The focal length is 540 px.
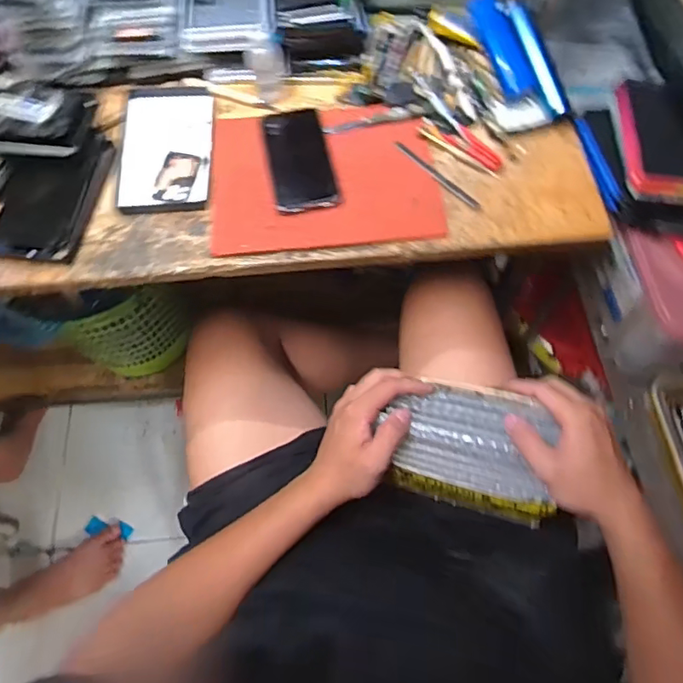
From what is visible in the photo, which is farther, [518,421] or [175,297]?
[175,297]

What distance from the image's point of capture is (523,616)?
0.453 metres

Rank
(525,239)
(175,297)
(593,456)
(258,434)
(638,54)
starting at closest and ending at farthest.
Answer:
1. (593,456)
2. (525,239)
3. (258,434)
4. (638,54)
5. (175,297)

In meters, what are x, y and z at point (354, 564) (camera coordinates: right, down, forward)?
(0.011, 0.193, 0.465)

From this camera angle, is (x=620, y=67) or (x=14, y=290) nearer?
(x=14, y=290)

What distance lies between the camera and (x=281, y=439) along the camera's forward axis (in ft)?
2.141

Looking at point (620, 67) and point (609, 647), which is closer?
point (609, 647)

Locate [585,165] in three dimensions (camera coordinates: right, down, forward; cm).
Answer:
(27.5, -19.8, 60.6)

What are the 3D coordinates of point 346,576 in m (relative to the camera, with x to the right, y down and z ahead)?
(0.004, 0.195, 0.446)

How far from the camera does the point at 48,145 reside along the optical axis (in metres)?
0.587

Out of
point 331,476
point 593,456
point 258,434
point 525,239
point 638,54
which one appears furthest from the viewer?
point 638,54

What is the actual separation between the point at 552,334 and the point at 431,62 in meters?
0.641

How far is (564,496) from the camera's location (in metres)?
0.467

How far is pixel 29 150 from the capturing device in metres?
0.597

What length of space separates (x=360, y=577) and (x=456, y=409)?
0.178 m

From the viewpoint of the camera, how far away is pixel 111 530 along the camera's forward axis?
3.494 feet

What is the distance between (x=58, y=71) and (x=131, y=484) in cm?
81.6

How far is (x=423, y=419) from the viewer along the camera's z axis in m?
0.518

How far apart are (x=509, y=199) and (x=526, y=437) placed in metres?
0.266

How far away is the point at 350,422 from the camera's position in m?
0.510

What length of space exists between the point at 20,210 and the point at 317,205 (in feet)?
1.076

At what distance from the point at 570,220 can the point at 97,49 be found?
586 mm

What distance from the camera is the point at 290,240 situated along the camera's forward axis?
579 millimetres
